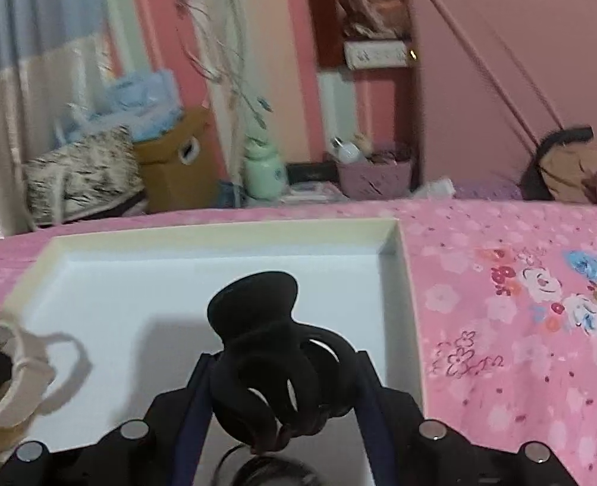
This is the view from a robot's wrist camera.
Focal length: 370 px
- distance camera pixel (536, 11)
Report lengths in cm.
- Approximately 59.2 centimeters.
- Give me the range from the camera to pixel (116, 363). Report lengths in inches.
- Approximately 8.9 inches.
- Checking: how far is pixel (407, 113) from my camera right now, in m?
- Approximately 0.889 meters.
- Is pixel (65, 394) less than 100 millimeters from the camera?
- No.
